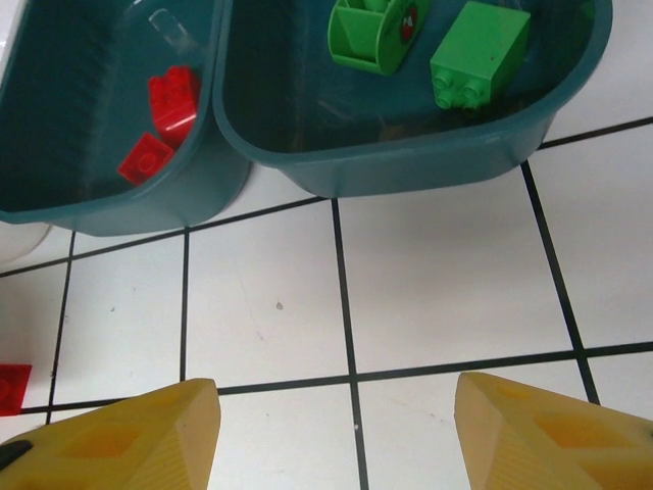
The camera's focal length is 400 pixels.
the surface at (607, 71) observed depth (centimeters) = 20
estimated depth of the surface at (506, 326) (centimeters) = 18
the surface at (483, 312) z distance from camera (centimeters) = 19
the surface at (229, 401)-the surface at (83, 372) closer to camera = surface at (229, 401)
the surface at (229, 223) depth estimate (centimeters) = 25
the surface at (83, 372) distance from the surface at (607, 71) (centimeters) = 34
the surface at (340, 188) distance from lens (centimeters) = 20
